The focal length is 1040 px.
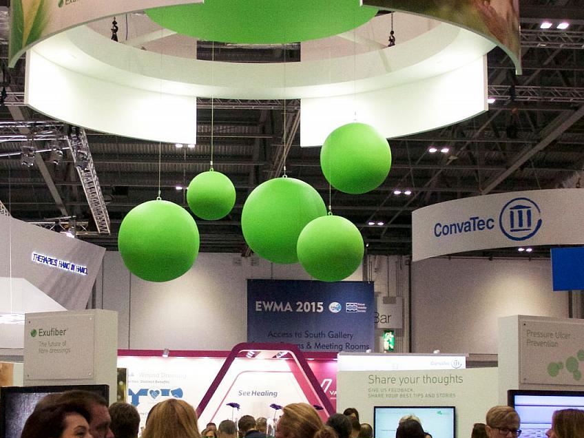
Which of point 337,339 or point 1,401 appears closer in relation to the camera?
point 1,401

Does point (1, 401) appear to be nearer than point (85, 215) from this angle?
Yes

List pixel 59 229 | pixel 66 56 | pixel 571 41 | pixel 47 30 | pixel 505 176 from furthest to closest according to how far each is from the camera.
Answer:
pixel 59 229 > pixel 505 176 > pixel 571 41 > pixel 66 56 > pixel 47 30

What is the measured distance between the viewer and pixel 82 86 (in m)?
5.60

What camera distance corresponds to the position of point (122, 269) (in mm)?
23875

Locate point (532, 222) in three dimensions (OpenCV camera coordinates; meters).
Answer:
(2.22, 0.04, 9.84)

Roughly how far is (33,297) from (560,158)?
388 inches

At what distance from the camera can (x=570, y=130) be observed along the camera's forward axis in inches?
672

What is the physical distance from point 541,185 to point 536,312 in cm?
583

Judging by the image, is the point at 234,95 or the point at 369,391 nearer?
the point at 234,95

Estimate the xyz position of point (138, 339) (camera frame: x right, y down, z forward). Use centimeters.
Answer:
(-353, 275, 2363)

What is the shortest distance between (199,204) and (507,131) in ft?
34.0

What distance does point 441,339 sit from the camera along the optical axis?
960 inches

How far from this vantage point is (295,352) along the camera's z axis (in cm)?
1119

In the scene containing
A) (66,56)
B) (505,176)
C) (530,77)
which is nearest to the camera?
(66,56)

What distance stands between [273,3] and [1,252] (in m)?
6.73

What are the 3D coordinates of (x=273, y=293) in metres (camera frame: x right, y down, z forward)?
(-0.40, 1.61, 22.61)

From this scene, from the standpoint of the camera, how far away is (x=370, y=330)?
2258 cm

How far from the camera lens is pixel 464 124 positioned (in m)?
16.4

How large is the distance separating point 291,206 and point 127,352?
434 inches

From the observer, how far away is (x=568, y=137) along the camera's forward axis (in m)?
17.1

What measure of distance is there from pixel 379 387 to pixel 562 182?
23.7 ft

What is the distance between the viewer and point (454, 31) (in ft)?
17.1
